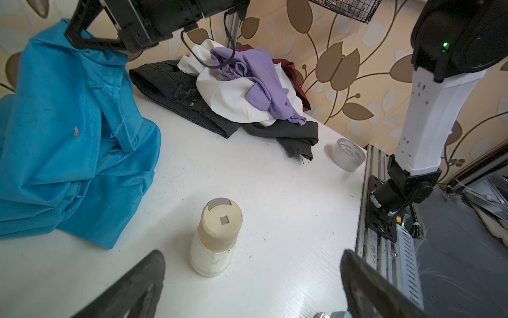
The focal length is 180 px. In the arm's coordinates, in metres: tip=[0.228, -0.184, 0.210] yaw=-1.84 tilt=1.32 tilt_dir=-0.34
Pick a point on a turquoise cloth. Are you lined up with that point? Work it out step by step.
Turquoise cloth: pixel (80, 145)
Spot straight below the gripper: below the picture
Error right in the picture ≈ -0.205 m
Error up in the picture ≈ 0.149 m
Picture right, in the arm's axes = (cos(yaw), sin(yaw)) = (cos(-1.84), sin(-1.84)) = (-0.266, -0.964)
Picture up, in the arm's axes = (-sin(yaw), cos(yaw)) = (0.964, -0.266)
Move = error right × picture right + error up × picture up = -0.205 × (-0.266, -0.964) + 0.149 × (0.964, -0.266) = (0.198, 0.158) m
New position = tip + move = (0.228, -0.184) + (0.198, 0.158) = (0.426, -0.026) m
Length of the move = √(0.198² + 0.158²) = 0.253 m
Lined up (within 0.02 m)? 0.253 ≥ 0.02, so no
